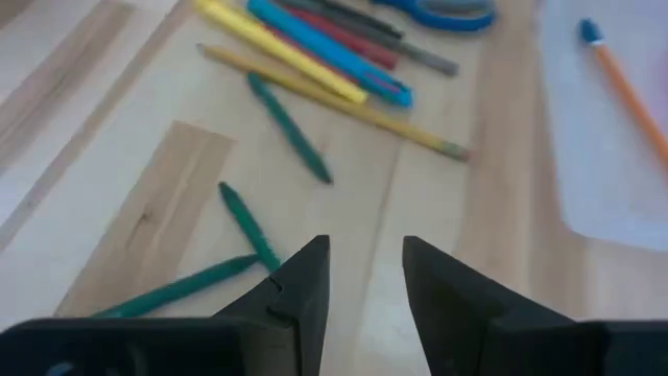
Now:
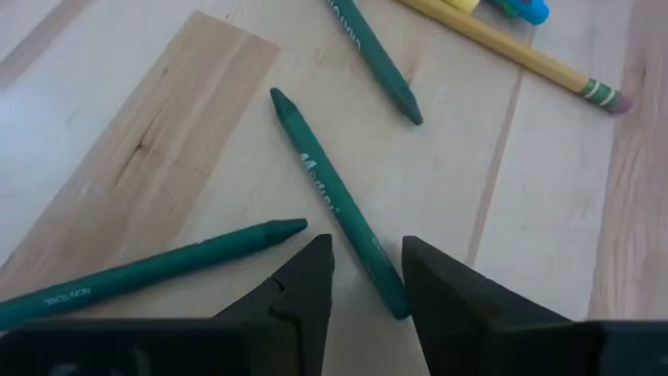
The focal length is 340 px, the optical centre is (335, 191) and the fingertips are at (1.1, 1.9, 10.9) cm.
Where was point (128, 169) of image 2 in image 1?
[138, 231]
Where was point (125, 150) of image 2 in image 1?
[135, 219]
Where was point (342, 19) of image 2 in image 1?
[275, 118]
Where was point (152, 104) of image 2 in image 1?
[150, 188]
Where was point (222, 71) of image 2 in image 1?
[195, 160]
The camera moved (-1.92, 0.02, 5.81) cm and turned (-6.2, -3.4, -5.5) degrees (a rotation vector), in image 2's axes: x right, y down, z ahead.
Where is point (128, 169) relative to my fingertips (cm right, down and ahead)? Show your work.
Match in image 1: (138, 231)
Lens distortion: small
Corrected for the turn = (138, 231) rotated by (6.2, 3.4, 5.5) degrees = (164, 176)
Shift in x = 164 − 128 = 36 px
Pixels from centre = 164 − 335 = -171 px
Depth = (focal length × move right − pixels from centre × move ahead) ÷ shift = (340 × (-1.92) − (-171) × 5.81) ÷ 36 = (-652.8 − (-993.51)) ÷ 36 = 340.71 ÷ 36 = 9.5 cm
Right of the camera = (x − centre x) × depth ÷ focal length = (128 − 335) × 9.5 ÷ 340 = -5.8 cm
Down from the camera = (y − centre y) × depth ÷ focal length = (169 − 191) × 9.5 ÷ 340 = -0.6 cm
Offset = (right, down, depth) − fingertips = (-5.8, -0.6, 9.5) − (1.1, 1.9, 10.9) = (-6.9, -2.5, -1.4) cm
Between the fingers? no
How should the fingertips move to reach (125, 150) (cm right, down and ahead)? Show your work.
Match in image 1: (135, 219)
Lens distortion: small
Corrected for the turn = (135, 219) rotated by (6.2, 3.4, 5.5) degrees = (161, 164)
Shift in x = 161 − 125 = 36 px
Pixels from centre = 161 − 335 = -174 px
Depth = (focal length × move right − pixels from centre × move ahead) ÷ shift = (340 × (-1.92) − (-174) × 5.81) ÷ 36 = (-652.8 − (-1010.94)) ÷ 36 = 358.14 ÷ 36 = 9.9 cm
Right of the camera = (x − centre x) × depth ÷ focal length = (125 − 335) × 9.9 ÷ 340 = -6.1 cm
Down from the camera = (y − centre y) × depth ÷ focal length = (150 − 191) × 9.9 ÷ 340 = -1.2 cm
Offset = (right, down, depth) − fingertips = (-6.1, -1.2, 9.9) − (1.1, 1.9, 10.9) = (-7.2, -3.1, -1.0) cm
Between the fingers? no
